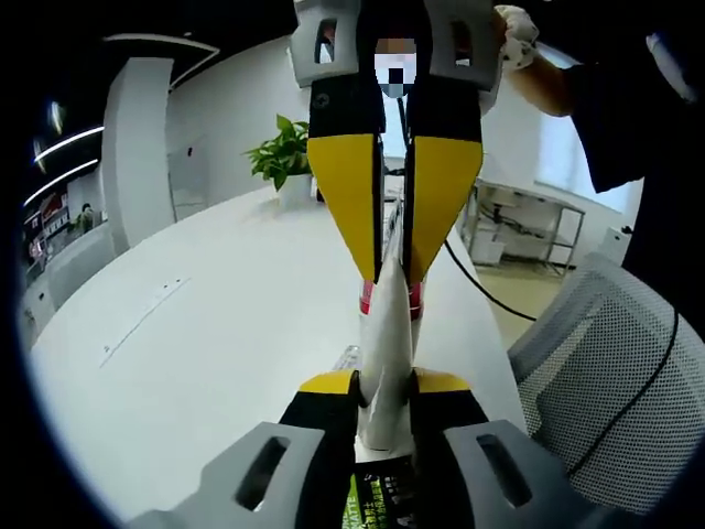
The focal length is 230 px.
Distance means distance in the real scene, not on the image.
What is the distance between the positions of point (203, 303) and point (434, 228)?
392 mm

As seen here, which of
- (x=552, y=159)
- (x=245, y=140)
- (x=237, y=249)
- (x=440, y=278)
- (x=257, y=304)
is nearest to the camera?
(x=257, y=304)

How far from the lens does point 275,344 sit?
0.26 meters

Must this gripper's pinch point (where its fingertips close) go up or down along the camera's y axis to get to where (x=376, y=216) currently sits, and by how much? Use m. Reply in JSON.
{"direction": "up", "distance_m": 0.067}

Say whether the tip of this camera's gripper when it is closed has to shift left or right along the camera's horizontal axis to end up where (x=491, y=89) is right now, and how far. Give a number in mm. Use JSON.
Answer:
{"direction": "right", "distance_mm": 39}

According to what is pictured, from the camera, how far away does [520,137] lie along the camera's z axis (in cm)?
154.0

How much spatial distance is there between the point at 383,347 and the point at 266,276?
373mm

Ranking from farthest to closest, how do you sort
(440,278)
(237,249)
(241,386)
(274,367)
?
(237,249) → (440,278) → (274,367) → (241,386)

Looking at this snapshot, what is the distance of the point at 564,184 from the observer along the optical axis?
5.397 ft

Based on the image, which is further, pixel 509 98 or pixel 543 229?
pixel 543 229

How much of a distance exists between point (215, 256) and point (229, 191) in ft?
7.38

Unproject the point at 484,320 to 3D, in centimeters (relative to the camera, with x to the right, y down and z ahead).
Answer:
(15.5, 7.0, 30.3)

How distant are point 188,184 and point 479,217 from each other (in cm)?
334.7

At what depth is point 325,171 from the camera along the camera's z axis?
64mm

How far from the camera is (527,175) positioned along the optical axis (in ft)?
5.56

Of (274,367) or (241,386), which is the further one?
(274,367)

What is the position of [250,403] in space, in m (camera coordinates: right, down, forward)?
(-0.124, 0.131, 0.179)

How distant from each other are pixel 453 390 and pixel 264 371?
213mm

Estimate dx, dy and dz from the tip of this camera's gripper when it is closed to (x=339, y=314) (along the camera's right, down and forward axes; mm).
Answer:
(-46, 9, 188)

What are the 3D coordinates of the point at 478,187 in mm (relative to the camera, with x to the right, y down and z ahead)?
(876, -709, 1757)

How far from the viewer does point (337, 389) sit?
0.278ft

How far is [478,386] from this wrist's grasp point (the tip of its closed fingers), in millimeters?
157

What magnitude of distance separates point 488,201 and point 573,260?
57.74 inches

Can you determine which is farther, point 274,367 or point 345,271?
point 345,271

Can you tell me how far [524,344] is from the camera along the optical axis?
9.10 inches

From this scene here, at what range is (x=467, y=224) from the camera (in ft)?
6.62

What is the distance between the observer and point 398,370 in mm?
85
